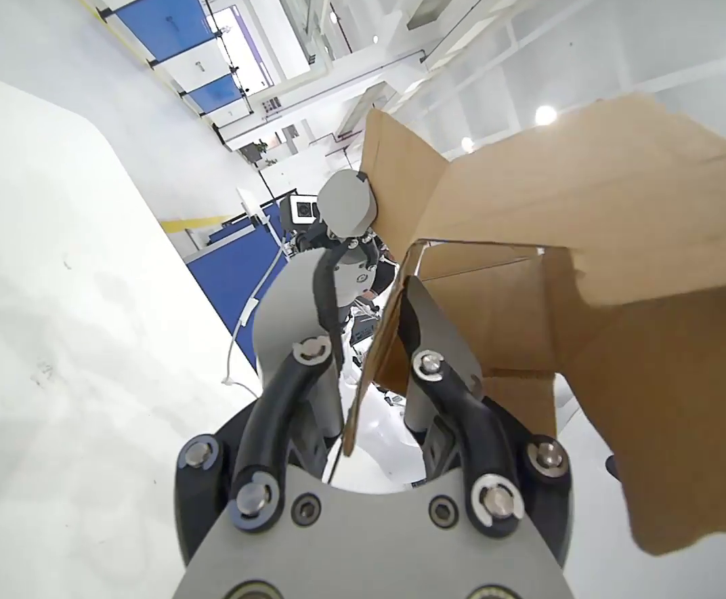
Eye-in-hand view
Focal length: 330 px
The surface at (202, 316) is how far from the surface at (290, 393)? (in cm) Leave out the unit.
58.2
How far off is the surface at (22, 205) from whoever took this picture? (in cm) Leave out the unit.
30.5
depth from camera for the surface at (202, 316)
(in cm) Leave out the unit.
59.4
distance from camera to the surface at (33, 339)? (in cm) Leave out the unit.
25.8
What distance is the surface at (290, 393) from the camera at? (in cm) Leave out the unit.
8.0
